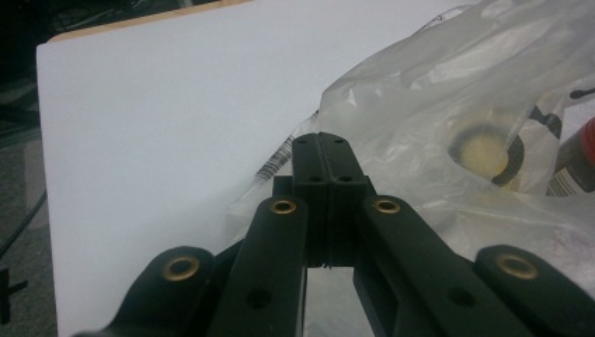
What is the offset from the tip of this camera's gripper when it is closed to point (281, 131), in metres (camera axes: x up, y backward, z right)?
(0.025, -0.138, -0.018)

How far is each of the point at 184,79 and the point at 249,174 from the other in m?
0.121

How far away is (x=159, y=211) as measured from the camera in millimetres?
200

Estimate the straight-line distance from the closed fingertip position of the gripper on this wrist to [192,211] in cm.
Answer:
12.3

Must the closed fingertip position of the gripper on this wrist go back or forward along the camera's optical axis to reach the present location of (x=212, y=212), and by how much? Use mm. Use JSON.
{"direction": "forward", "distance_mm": 93}

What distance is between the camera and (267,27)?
0.329m

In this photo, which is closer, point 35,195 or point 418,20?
point 418,20

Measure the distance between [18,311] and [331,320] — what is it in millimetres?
1041

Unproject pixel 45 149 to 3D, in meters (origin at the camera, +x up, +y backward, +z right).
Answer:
(0.014, -0.224, -0.187)

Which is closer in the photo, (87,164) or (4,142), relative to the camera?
(87,164)

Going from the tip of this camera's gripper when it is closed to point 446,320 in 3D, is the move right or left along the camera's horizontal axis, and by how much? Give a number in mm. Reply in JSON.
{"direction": "right", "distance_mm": 18}

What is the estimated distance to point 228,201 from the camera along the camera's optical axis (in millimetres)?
206

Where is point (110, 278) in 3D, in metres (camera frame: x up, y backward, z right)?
(-0.063, -0.175, -0.108)

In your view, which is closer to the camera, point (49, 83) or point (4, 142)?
point (49, 83)

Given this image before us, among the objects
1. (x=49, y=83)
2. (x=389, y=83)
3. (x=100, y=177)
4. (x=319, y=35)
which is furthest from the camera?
(x=319, y=35)

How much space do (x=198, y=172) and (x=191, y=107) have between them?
6.7cm

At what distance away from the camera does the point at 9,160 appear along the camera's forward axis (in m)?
1.050

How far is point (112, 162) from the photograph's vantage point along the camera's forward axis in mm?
219

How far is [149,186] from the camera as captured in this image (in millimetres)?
210

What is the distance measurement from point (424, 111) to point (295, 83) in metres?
0.135

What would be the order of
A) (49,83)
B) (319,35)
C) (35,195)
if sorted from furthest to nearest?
(35,195) > (319,35) > (49,83)

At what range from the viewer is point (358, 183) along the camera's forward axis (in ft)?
0.274

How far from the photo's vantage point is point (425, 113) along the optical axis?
175mm

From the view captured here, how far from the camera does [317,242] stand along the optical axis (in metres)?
0.087

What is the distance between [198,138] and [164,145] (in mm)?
25

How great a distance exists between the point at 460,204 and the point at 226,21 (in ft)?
0.964

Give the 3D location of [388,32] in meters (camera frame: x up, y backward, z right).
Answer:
(0.150, -0.336, 0.100)
